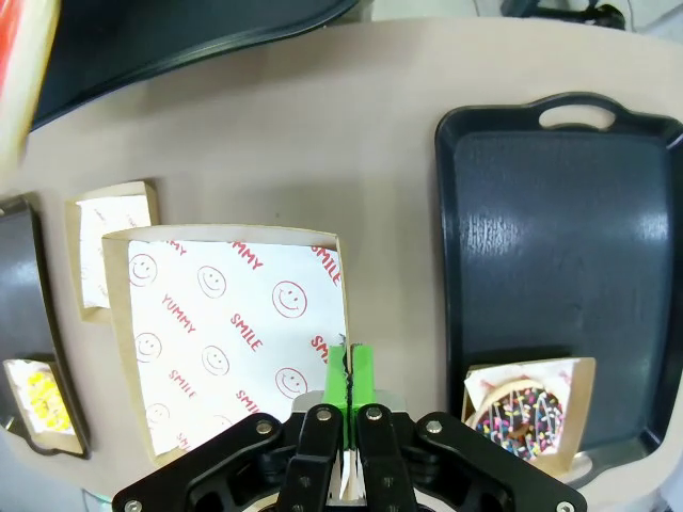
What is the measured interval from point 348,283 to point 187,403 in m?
0.208

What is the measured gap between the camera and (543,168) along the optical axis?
1.034 feet

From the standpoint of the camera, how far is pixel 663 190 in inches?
11.76

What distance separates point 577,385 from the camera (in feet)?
1.038

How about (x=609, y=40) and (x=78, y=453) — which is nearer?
(x=609, y=40)

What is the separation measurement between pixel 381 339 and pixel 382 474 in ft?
0.959

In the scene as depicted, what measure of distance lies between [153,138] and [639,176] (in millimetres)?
506

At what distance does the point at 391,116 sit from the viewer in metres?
0.331

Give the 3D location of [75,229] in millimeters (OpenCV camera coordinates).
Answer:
(-322, -42, 386)

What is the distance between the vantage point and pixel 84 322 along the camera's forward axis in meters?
0.413

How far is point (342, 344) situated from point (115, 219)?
0.346 m

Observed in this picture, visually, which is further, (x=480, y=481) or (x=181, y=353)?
(x=181, y=353)

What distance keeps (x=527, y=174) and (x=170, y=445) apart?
349mm

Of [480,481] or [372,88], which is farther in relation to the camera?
[372,88]

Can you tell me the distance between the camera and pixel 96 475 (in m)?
0.466

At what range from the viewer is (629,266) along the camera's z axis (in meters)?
0.317

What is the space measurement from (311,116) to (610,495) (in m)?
0.606

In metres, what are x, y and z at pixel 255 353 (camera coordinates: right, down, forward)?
(-0.039, 0.040, 0.166)

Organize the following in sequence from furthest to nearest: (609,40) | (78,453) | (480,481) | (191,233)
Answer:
(78,453) → (609,40) → (191,233) → (480,481)

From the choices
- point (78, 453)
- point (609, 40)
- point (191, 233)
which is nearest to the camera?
point (191, 233)

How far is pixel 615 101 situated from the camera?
0.268 meters

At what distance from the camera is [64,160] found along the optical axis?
37.9 cm

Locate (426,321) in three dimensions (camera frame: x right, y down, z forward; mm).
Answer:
(79, 54, 359)
